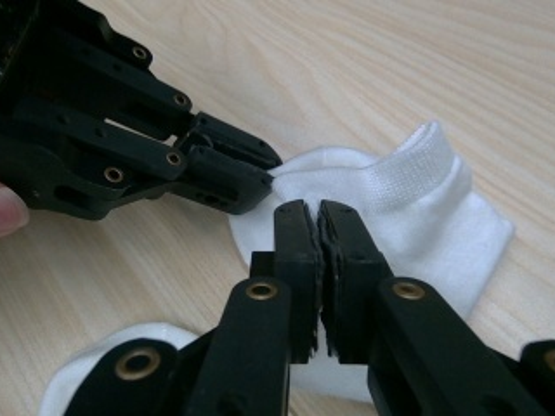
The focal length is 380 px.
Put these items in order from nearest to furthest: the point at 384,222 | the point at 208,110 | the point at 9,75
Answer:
the point at 9,75, the point at 384,222, the point at 208,110

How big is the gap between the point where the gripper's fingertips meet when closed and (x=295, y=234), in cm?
2.7

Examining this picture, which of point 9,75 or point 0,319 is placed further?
point 0,319

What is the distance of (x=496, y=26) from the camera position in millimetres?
201

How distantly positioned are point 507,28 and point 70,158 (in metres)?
0.220

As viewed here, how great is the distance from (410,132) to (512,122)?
47 millimetres

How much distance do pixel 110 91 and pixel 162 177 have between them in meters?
0.036

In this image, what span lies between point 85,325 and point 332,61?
0.568ft

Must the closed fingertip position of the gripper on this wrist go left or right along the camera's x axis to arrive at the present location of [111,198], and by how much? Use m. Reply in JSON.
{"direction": "left", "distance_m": 0.058}

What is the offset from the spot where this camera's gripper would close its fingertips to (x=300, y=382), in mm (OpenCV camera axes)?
(-2, 47, 3)

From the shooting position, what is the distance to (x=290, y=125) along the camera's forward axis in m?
0.186

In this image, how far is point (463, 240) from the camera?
13.5cm

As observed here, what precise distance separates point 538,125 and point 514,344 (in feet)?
0.332

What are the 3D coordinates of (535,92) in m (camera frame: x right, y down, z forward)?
(0.124, -0.056, 0.180)

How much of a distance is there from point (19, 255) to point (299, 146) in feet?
0.451

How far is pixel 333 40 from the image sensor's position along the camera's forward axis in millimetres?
209

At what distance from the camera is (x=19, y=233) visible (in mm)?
175

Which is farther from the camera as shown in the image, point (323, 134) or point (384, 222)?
point (323, 134)

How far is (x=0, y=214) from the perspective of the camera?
0.100 metres

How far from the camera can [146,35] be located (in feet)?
0.746

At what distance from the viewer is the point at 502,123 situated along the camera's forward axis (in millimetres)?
174

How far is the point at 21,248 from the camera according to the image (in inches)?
6.76

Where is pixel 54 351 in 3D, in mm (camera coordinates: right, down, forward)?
(-89, 57, 149)

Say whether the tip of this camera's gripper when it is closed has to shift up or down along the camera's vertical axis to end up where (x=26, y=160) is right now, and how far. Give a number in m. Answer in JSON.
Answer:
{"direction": "up", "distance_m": 0.018}

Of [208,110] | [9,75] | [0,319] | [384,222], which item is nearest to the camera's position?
[9,75]

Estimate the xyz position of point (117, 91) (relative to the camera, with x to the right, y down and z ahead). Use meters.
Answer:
(-0.054, -0.039, 0.126)

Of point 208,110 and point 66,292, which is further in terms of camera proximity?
point 208,110
